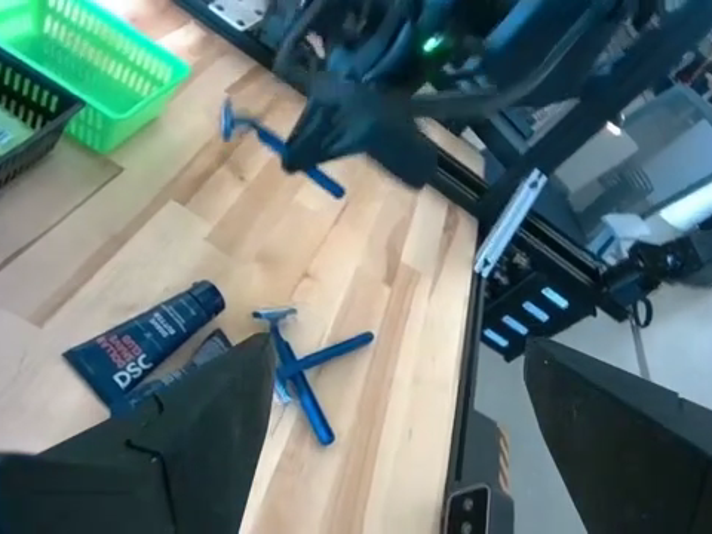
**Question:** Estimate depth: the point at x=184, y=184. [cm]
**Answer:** 43.4 centimeters.

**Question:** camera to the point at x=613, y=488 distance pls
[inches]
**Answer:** 3.0 inches.

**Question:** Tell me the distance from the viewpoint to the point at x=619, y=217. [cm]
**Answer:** 152.1 centimeters.

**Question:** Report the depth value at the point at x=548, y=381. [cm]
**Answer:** 9.5 centimeters.

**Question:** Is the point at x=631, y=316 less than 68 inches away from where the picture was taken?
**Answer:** Yes.

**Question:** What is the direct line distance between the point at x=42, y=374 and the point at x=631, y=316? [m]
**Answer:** 0.727 meters.

